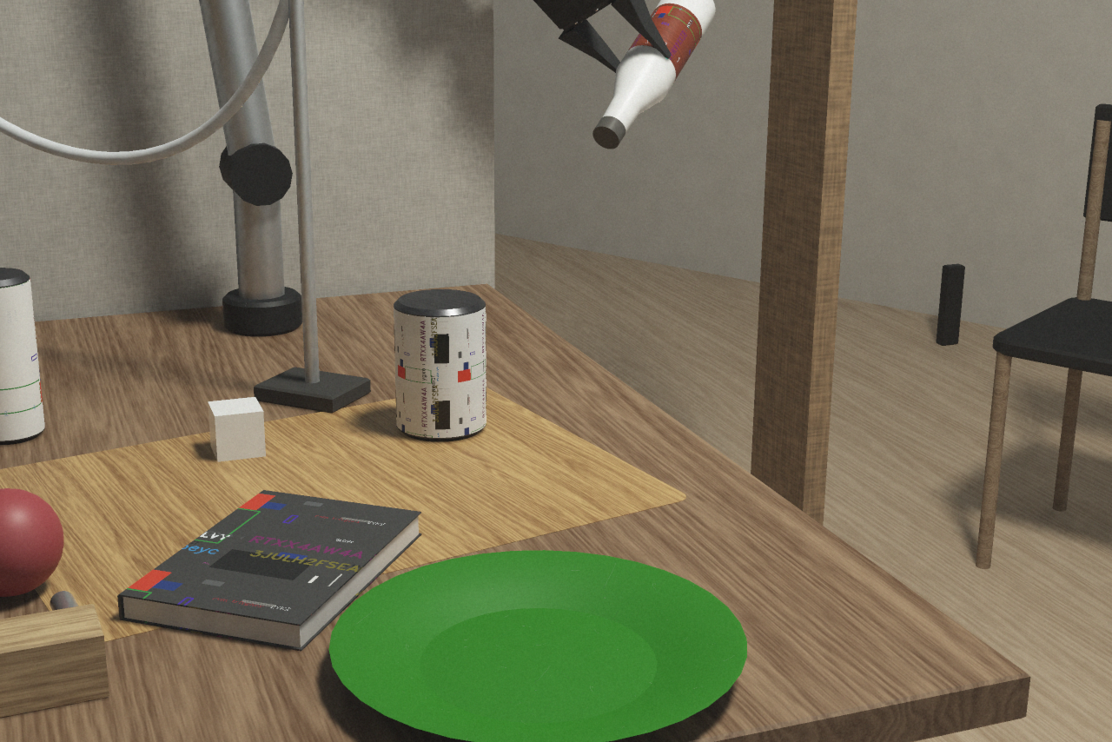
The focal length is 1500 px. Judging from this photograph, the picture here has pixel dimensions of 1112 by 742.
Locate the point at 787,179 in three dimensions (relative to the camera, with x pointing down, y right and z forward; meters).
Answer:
(-0.313, 0.378, 2.450)

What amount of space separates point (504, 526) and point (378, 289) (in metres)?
0.681

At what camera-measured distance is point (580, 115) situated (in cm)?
539.6

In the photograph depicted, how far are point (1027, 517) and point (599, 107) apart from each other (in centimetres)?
265.8

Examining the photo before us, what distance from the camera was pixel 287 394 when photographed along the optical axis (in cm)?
128.4

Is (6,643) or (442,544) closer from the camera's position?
(6,643)

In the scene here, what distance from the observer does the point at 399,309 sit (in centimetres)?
118.7

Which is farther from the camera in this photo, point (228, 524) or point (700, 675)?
point (228, 524)

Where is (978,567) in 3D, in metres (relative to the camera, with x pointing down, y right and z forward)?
(0.380, 0.815, 2.892)

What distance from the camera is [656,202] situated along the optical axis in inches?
207.41

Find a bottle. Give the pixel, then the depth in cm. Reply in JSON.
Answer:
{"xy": [651, 67], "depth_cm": 157.0}

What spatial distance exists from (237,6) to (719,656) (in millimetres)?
860

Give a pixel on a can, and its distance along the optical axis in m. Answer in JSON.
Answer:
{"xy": [440, 364], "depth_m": 1.183}

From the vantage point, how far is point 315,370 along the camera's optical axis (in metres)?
1.300

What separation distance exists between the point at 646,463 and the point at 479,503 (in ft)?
0.497

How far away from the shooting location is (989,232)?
450.1 cm

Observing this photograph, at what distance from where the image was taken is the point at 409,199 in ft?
5.443

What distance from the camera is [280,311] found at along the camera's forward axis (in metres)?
1.492

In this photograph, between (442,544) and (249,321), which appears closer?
(442,544)
